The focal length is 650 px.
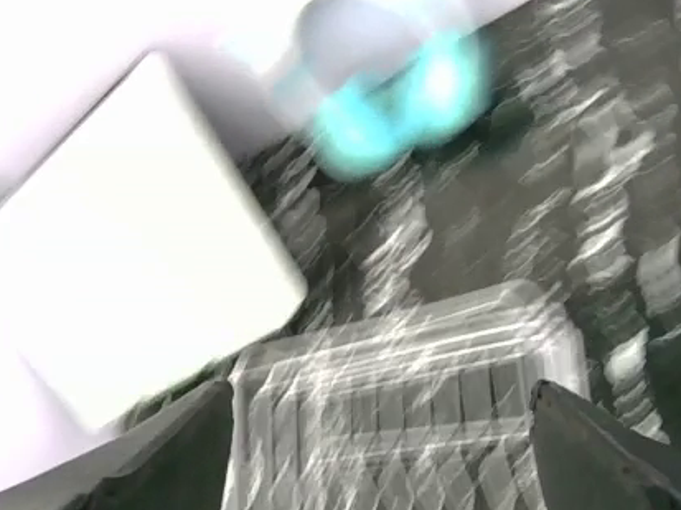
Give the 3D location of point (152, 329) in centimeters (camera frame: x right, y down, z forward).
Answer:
(-22.0, 8.8, 77.1)

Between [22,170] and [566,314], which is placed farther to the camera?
[22,170]

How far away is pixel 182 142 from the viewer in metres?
0.668

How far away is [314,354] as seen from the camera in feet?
2.245

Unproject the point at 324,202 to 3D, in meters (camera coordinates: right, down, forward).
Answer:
(-0.017, -0.057, 0.730)

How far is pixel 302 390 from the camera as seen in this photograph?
2.247ft

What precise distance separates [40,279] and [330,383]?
410 mm

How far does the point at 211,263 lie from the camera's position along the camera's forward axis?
0.697 metres

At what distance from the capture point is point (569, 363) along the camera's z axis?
0.491 meters

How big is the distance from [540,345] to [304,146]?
1.272 ft

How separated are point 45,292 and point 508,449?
60.8cm

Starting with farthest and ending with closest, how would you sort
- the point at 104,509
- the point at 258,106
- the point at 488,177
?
the point at 258,106
the point at 488,177
the point at 104,509

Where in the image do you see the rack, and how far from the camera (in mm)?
[396, 451], 583 mm

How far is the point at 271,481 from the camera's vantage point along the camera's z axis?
68.5 centimetres

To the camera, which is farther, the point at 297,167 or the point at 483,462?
the point at 297,167

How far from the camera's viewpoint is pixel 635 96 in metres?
0.508

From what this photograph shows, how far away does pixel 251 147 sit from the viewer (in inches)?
32.54

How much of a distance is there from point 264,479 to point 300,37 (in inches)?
17.92
